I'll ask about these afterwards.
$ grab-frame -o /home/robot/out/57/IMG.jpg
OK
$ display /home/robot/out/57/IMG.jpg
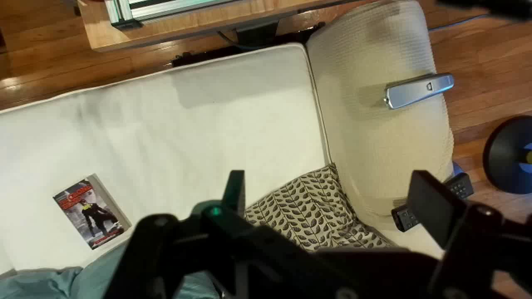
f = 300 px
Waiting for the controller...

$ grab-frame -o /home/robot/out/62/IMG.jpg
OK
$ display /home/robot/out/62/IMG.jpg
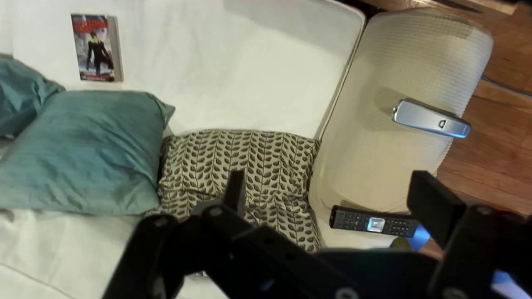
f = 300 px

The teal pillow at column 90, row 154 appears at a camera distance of 28.6 in.
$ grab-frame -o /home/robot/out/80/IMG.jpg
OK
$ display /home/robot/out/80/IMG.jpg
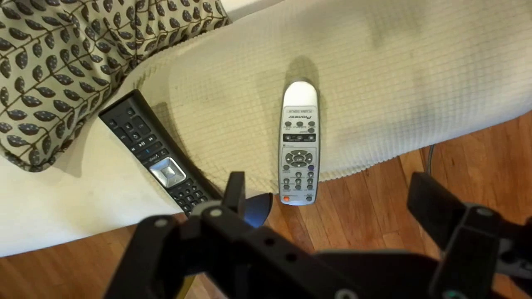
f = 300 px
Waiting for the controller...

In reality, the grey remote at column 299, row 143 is 1.7 in wide.
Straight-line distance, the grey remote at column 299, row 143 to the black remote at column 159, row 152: 6.1 in.
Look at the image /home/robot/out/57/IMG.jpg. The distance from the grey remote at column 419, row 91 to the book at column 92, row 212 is 32.9 in.
